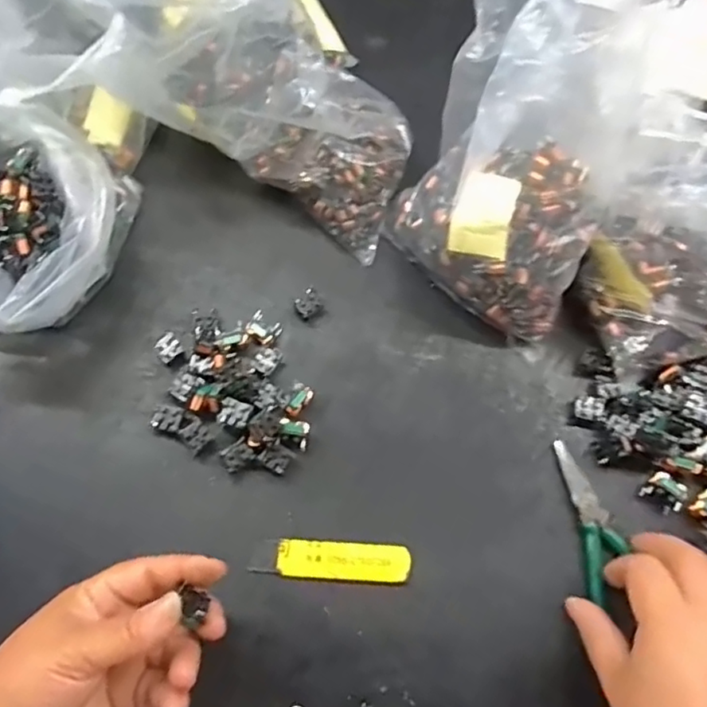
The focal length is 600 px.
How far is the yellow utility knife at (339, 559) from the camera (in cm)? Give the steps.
Edges: (253, 557), (412, 566)
True span parallel to the image plane ≈ 9.9 cm
Apparent span = √((412 − 253)² + (566 − 557)²) = 159 px
Distance from the camera = focal length × true span ÷ apparent span = 600 × 9.9 ÷ 159 = 37.4 cm
